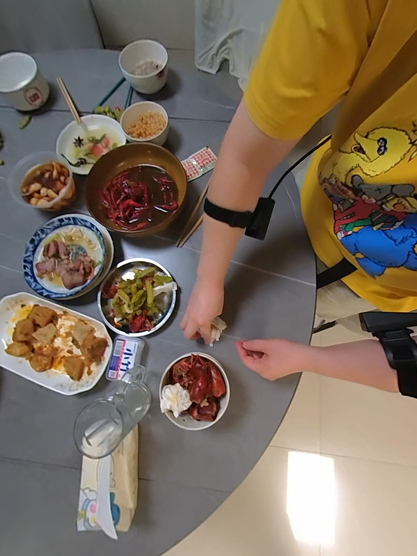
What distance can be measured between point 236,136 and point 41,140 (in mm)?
701

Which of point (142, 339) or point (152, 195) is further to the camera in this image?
point (152, 195)

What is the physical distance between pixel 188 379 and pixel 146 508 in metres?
0.277

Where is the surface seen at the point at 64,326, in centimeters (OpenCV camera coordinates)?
(-32.0, 10.9, 47.5)

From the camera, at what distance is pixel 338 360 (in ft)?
1.025

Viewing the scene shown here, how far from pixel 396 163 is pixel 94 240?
1.747 feet

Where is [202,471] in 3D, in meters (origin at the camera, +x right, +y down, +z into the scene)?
(-0.012, 0.378, 0.416)

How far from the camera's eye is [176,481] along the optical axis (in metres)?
0.411

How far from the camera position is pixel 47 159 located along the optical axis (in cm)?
52.6

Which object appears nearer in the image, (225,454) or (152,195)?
(225,454)

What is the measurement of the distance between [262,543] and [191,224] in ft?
7.813

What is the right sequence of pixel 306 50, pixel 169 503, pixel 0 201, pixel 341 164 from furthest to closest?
1. pixel 0 201
2. pixel 169 503
3. pixel 341 164
4. pixel 306 50

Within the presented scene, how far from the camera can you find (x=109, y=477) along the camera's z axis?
36.0cm

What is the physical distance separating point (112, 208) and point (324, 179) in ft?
1.465

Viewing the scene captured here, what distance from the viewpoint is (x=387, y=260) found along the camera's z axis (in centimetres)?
28.5

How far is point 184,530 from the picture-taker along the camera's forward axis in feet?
1.287

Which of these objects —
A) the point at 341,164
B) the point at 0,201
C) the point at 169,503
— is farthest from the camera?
the point at 0,201

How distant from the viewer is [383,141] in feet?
0.694

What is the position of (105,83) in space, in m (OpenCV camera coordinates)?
(-0.352, -0.662, 0.727)

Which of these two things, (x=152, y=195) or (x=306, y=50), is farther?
(x=152, y=195)

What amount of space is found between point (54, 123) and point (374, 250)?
34.56 inches

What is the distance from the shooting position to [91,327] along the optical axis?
1.522 ft

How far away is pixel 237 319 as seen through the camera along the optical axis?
18.81 inches
